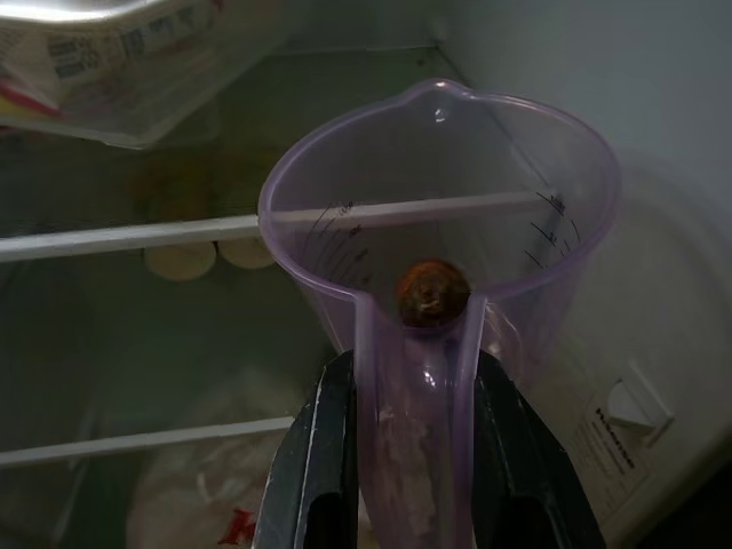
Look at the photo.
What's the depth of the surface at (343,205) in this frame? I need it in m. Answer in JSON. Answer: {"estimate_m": 0.170}
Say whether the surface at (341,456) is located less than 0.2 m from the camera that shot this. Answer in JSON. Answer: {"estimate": true}
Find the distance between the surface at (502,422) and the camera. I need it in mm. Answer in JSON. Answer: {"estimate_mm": 76}
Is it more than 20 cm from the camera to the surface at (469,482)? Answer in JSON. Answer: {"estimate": false}
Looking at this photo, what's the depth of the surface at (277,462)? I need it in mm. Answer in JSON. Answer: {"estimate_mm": 73}
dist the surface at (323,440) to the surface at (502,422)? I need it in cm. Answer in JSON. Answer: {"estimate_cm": 3.0}
